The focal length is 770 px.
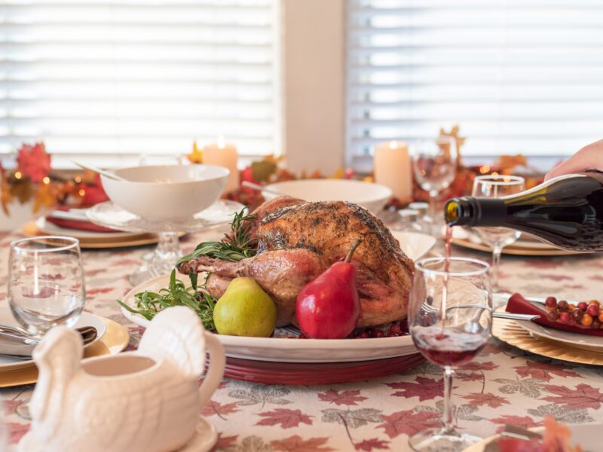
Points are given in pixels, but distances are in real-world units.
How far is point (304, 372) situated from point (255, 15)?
7.74 ft

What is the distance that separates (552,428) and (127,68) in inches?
109

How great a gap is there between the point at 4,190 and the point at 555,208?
191cm

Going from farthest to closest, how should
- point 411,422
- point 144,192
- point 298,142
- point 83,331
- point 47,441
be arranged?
point 298,142
point 144,192
point 83,331
point 411,422
point 47,441

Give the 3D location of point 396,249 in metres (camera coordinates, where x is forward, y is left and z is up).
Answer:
(1.14, -0.14, -0.03)

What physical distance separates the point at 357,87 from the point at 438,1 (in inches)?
18.1

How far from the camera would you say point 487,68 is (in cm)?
312

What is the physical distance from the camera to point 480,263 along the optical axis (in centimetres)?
85

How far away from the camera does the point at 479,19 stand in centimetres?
308

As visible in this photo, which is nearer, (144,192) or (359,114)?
(144,192)

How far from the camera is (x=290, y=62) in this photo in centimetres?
297

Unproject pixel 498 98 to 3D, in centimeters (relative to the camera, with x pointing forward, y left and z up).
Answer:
(313, -80, 52)

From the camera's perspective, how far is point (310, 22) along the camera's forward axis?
9.62 ft

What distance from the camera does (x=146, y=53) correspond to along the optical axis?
3.12 meters

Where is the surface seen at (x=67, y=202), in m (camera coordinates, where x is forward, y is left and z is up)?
(2.27, 0.69, 0.07)

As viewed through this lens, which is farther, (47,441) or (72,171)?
(72,171)

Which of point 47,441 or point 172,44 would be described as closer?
point 47,441

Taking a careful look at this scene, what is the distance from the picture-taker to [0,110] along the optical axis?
3133 mm

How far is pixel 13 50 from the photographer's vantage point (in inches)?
122

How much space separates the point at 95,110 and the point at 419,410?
256 centimetres

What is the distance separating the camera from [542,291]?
1451 mm

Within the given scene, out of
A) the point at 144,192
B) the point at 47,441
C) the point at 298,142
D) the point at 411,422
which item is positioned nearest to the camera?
the point at 47,441

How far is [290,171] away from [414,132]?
0.54 metres
